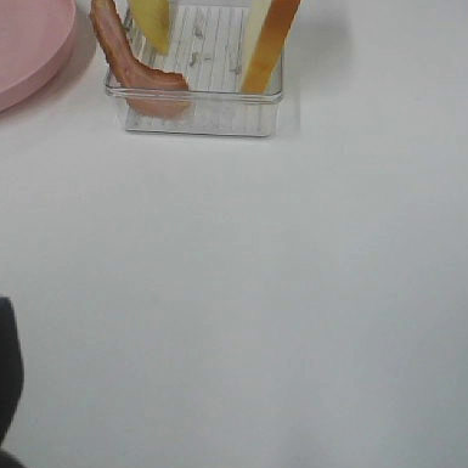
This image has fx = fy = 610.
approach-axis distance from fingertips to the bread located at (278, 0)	34.2 cm.
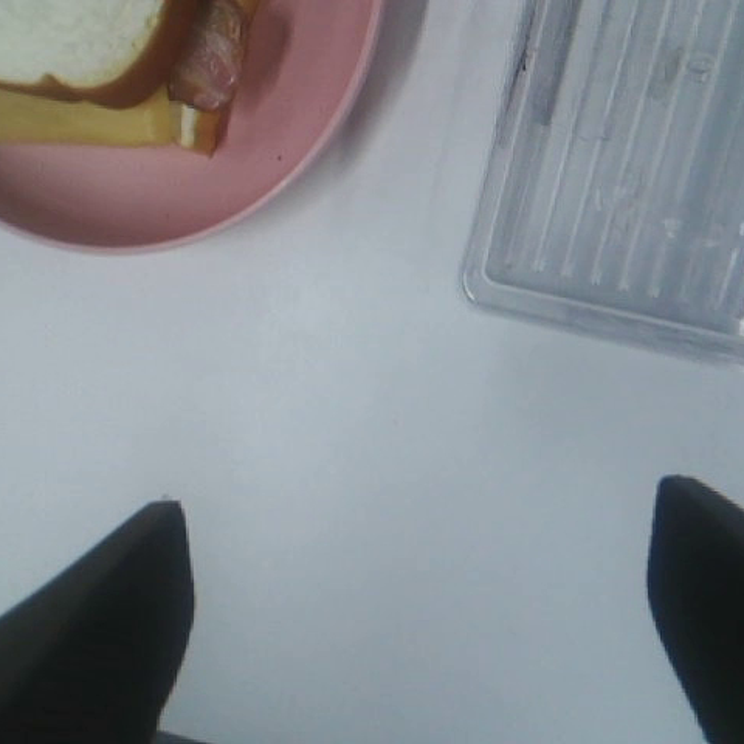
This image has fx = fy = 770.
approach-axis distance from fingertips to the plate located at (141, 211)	20.7 cm.
